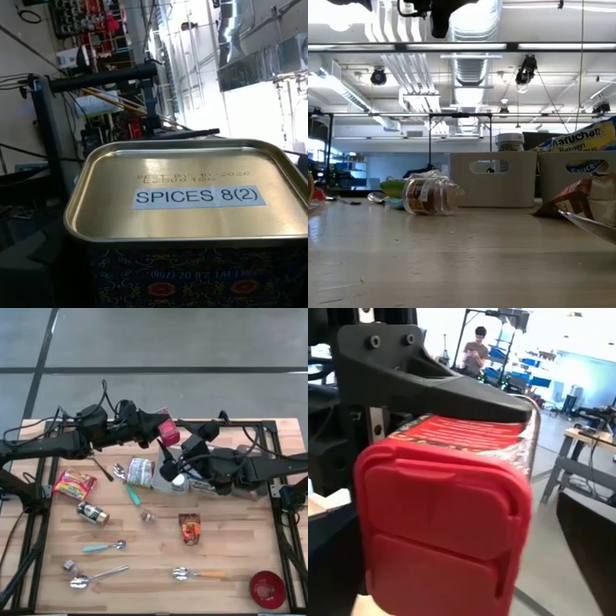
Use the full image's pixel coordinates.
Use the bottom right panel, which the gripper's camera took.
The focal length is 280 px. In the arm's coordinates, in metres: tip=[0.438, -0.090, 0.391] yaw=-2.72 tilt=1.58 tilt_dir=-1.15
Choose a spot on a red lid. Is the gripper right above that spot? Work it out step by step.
Red lid: pixel (442, 531)
Spot straight below the gripper: (474, 508)
Error right in the picture ≈ -0.013 m
Error up in the picture ≈ -0.032 m
Picture right, in the arm's axes = (cos(yaw), sin(yaw)) = (cos(-2.72), sin(-2.72)) = (-0.912, -0.409)
Picture up, in the arm's axes = (-sin(yaw), cos(yaw)) = (0.409, -0.912)
Move = error right × picture right + error up × picture up = -0.013 × (-0.912, -0.409) + (-0.032) × (0.409, -0.912) = (-0.001, 0.035) m
Target = tip + move = (0.438, -0.090) + (-0.001, 0.035) = (0.437, -0.055) m
Length of the move = √((-0.001)² + 0.035²) = 0.035 m
Lined up (within 0.02 m)? 0.035 ≥ 0.02, so no
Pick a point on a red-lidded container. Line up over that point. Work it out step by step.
Red-lidded container: pixel (470, 428)
Spot straight below the gripper: (474, 508)
Error right in the picture ≈ -0.008 m
Error up in the picture ≈ -0.002 m
Picture right, in the arm's axes = (cos(yaw), sin(yaw)) = (cos(-2.72), sin(-2.72)) = (-0.912, -0.409)
Picture up, in the arm's axes = (-sin(yaw), cos(yaw)) = (0.409, -0.912)
Move = error right × picture right + error up × picture up = -0.008 × (-0.912, -0.409) + (-0.002) × (0.409, -0.912) = (0.006, 0.005) m
Target = tip + move = (0.438, -0.090) + (0.006, 0.005) = (0.444, -0.085) m
Length of the move = √(0.006² + 0.005²) = 0.008 m
Already lined up (within 0.02 m)? 0.008 < 0.02, so yes
